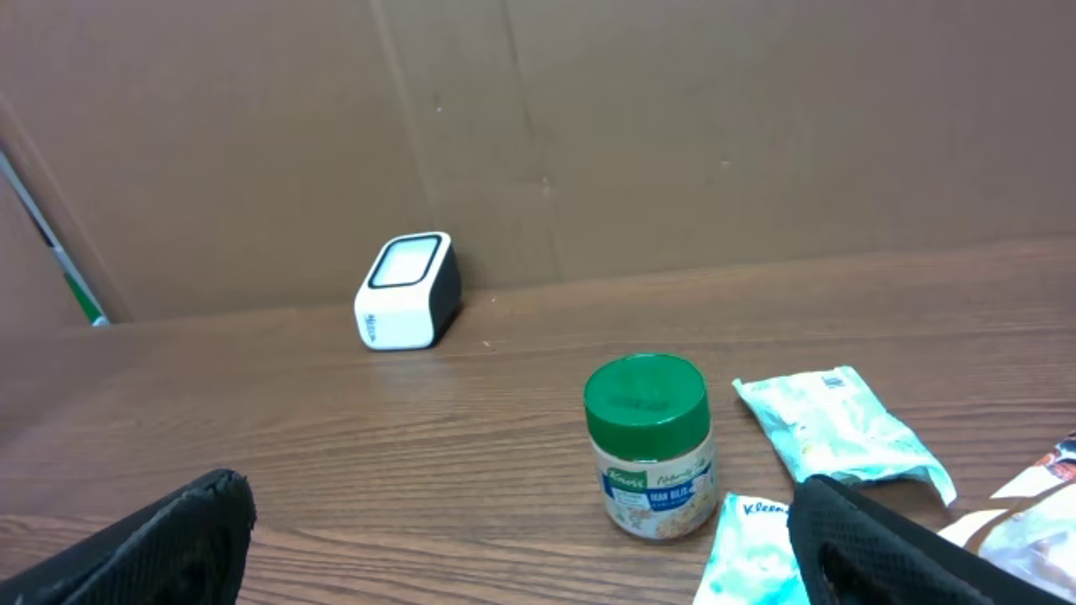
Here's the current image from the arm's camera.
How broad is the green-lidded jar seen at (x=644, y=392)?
6 centimetres.

